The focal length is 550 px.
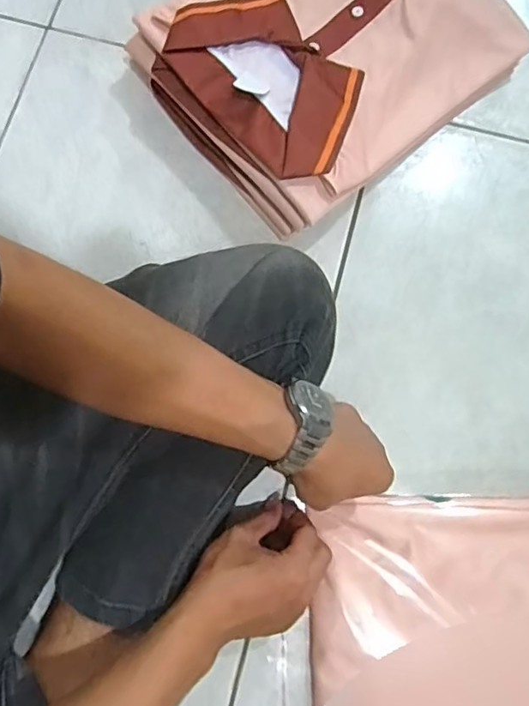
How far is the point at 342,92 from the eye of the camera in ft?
1.739

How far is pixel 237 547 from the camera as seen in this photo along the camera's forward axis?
18.29 inches

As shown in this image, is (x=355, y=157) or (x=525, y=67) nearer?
(x=355, y=157)

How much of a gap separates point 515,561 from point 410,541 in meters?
0.092

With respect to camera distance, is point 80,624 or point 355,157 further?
point 355,157

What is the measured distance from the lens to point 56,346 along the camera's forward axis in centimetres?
31.5

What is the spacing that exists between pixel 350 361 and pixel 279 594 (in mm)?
219

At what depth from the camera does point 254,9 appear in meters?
0.526

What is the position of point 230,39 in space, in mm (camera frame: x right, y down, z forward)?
(-35, -313, 513)

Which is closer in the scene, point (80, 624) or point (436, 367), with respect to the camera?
point (80, 624)

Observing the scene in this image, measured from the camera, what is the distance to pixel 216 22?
0.510 metres

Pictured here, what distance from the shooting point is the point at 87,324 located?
319mm

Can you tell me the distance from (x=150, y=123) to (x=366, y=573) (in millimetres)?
493

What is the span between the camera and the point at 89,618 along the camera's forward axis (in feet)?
1.480

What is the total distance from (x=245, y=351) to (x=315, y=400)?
0.062 metres

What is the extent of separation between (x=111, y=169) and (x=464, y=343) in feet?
1.332

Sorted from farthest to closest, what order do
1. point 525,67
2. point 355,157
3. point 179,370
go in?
point 525,67 → point 355,157 → point 179,370

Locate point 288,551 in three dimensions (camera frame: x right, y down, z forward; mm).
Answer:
(16, 157, 469)

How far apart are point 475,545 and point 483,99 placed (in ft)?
1.496

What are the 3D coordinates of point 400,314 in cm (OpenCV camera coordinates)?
(13.4, -4.2, 56.4)

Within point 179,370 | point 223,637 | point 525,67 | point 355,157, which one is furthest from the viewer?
point 525,67

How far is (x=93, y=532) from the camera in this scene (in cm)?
43.4

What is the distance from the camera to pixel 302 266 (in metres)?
0.437
